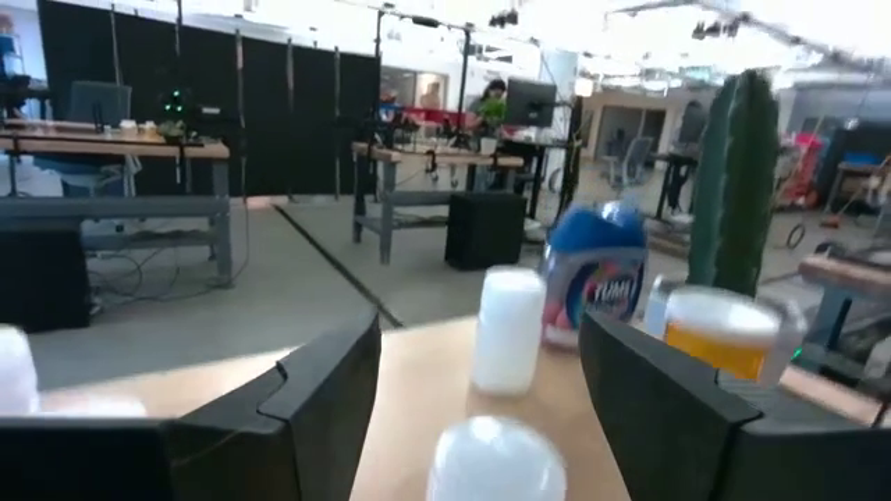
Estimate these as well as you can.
For someone standing behind the camera and facing the same way, is the white bottle at (507, 327) to their left or right of the orange bottle at (717, 334)?
A: left B: right

A

Which thirds line would the orange bottle at (717, 334) have to cross the centre of the frame to reach: left or right?
A: left B: right

A

To push the blue jar at (596, 284) off the farther of the photo's left and right edges, which side of it do I poke, right or left?
A: right B: left

A

With respect to the blue jar at (596, 284), does a leftward slide of the gripper in the camera image move it away from it or toward it?
A: away from it B: toward it

A

